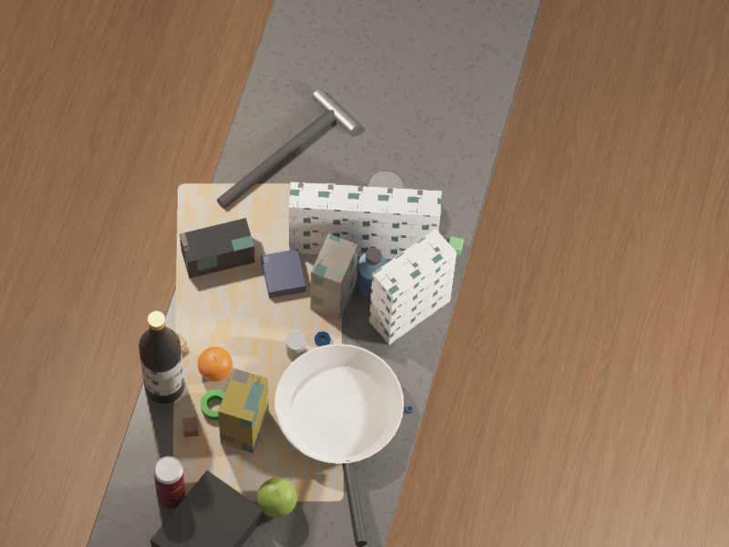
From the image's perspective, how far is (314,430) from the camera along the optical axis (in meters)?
4.659

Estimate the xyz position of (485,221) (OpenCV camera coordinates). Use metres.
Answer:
(0.269, -0.117, 5.557)

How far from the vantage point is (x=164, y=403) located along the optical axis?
4677 mm

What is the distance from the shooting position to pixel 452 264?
4631 millimetres

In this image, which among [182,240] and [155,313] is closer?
[155,313]

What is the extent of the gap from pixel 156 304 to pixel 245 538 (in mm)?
1020

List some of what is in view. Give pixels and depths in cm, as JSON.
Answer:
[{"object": "bottle", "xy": [368, 268], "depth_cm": 469.7}]

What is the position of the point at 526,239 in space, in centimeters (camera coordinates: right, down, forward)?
(35.9, -7.6, 554.0)

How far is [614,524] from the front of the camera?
17.246 feet

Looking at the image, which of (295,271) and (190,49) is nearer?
(295,271)

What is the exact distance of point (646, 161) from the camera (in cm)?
563.1

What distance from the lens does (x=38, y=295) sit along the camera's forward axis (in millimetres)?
5452

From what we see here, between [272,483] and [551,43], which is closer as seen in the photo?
[272,483]

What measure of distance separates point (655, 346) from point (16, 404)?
1386 millimetres

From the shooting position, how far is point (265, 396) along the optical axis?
4.577 metres

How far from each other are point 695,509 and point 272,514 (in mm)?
1133

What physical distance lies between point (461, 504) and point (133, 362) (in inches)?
30.41

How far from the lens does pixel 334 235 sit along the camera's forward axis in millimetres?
4742
